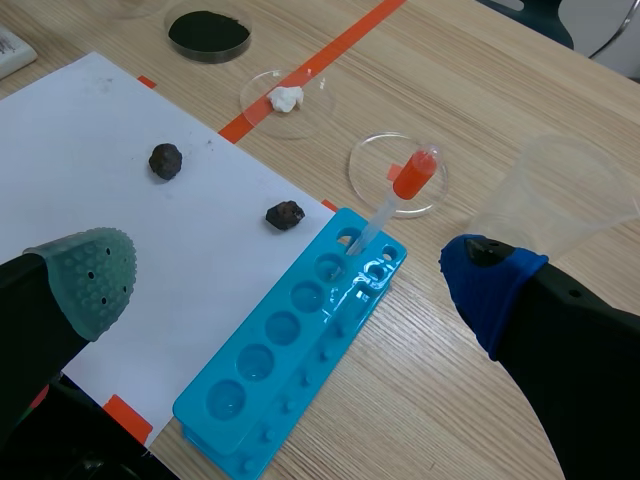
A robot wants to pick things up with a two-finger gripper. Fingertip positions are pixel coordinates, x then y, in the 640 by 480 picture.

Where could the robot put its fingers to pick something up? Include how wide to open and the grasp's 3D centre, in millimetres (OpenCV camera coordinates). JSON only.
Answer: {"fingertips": [[246, 96], [322, 106]], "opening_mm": 74, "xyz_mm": [-40, -132, 377]}

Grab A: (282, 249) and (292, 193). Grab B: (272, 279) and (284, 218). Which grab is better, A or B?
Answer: A

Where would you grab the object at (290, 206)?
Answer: [[283, 241], [287, 199]]

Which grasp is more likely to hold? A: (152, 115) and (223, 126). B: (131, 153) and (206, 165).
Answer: B

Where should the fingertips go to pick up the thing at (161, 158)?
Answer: [[139, 175], [196, 157]]

